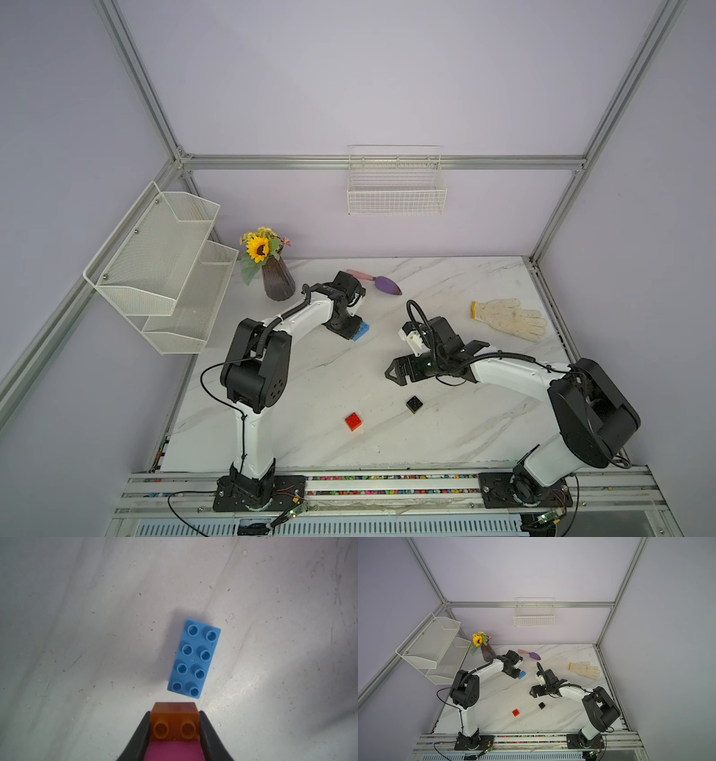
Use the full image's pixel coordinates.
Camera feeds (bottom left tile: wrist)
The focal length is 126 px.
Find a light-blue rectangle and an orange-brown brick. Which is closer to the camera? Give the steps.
Light-blue rectangle: pixel (194, 658), depth: about 11.1 cm
Orange-brown brick: pixel (174, 721), depth: about 7.8 cm
Depths: 7.8 < 11.1
Closer: orange-brown brick
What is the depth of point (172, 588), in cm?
12.1
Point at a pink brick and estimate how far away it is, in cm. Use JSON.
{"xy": [174, 751], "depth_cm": 7.1}
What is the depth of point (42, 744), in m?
0.149
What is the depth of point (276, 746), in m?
0.144
